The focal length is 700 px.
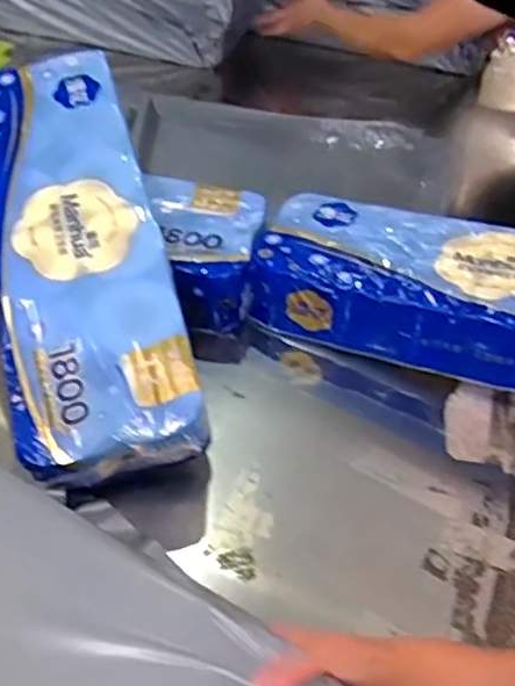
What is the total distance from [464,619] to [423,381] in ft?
1.130

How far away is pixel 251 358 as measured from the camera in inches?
40.72

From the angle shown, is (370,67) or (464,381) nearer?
(464,381)

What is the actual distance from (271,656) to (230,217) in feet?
2.383

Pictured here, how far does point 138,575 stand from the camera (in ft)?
1.572

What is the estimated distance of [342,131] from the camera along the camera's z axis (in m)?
1.457

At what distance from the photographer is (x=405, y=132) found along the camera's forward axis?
4.735ft

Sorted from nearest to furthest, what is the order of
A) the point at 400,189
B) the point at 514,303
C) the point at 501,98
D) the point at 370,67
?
1. the point at 514,303
2. the point at 400,189
3. the point at 370,67
4. the point at 501,98

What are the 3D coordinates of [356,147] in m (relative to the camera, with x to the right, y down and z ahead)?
(0.193, -0.381, 1.426)

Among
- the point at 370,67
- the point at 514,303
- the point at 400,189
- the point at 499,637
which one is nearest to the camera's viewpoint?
the point at 499,637

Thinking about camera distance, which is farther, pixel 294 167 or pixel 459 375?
pixel 294 167

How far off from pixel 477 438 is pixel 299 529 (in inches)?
10.95

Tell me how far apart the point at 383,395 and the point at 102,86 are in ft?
1.916

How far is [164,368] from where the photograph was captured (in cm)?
77.6

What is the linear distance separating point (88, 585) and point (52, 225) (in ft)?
1.704

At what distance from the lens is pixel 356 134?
1.443 m

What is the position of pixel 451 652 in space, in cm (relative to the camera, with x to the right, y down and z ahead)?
(12.7, 20.4, 45.6)

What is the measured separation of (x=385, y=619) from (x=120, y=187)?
1.981ft

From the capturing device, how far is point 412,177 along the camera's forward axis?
138.4 centimetres

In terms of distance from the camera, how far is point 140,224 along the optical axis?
0.868 metres

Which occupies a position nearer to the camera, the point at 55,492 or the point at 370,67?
the point at 55,492

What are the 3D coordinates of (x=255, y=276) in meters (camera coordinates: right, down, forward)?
(-0.004, -0.091, 0.984)

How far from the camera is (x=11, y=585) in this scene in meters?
0.464
